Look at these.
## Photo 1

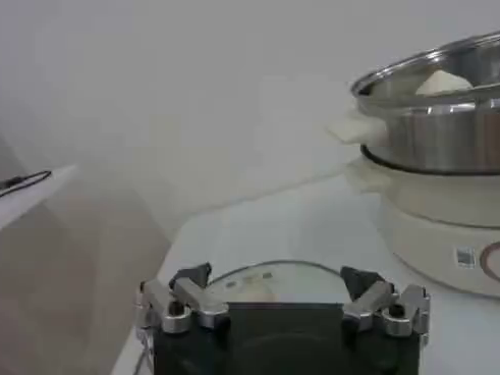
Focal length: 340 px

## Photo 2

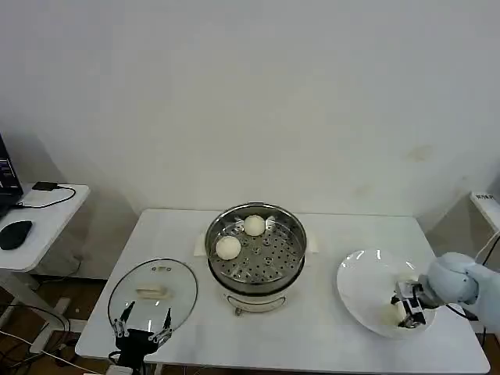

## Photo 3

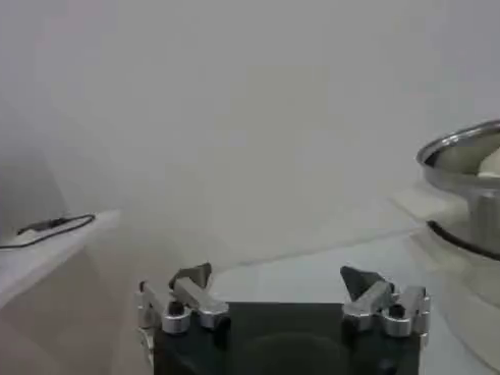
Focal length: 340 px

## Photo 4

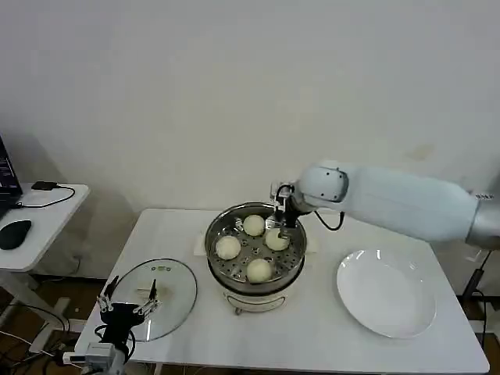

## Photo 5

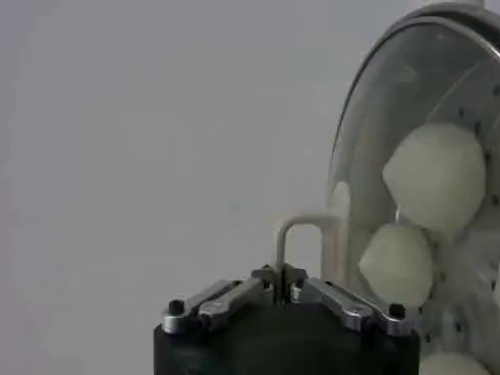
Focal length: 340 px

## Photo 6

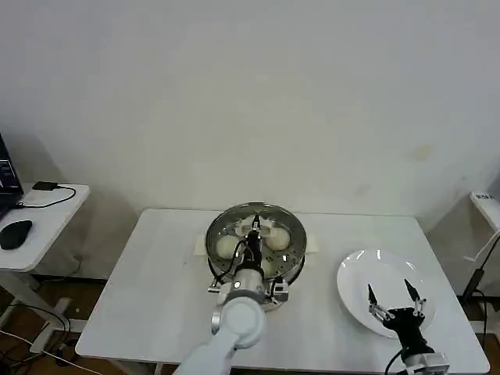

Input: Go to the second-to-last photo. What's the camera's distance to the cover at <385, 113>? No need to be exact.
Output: 259 mm
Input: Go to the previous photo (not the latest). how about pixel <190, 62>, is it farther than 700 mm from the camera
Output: no
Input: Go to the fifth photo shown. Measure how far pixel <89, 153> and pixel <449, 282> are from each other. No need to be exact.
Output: 455 mm
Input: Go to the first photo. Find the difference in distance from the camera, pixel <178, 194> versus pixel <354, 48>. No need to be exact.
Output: 162 mm
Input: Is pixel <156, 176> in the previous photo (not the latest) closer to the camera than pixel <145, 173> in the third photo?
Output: yes
